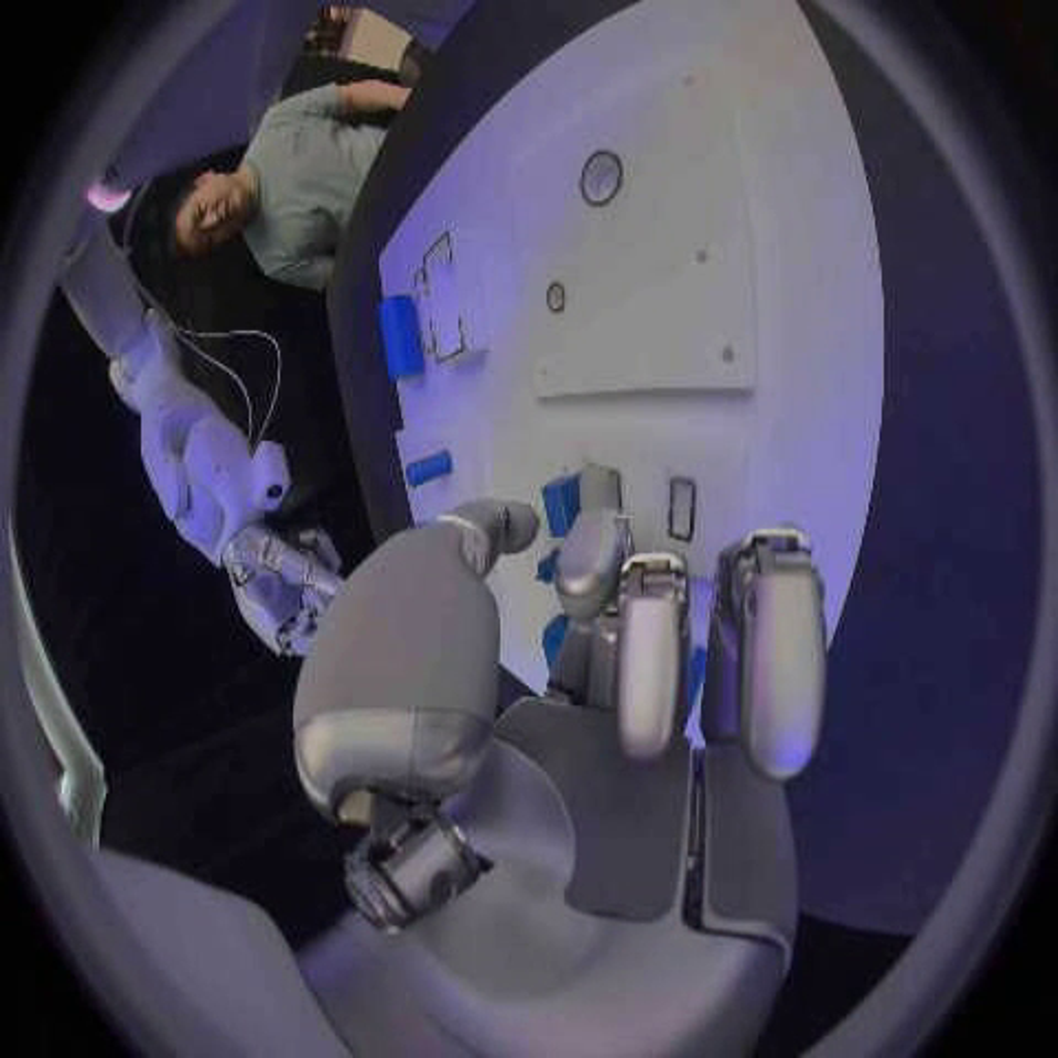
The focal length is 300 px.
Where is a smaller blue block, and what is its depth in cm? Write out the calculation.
Location: (397, 318)
Edge pixels: (394, 296), (407, 376)
Size in the image = √((407 - 394)² + (376 - 296)²) = 81 px
Physical size ≈ 6.0 cm
Depth = focal length × physical size / size in the image = 300 × 6.0 / 81 = 22.2 cm
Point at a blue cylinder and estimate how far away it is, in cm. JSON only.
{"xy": [439, 463], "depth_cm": 22.8}
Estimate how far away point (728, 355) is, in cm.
8.8
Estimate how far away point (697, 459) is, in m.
0.11
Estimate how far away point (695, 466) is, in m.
0.11
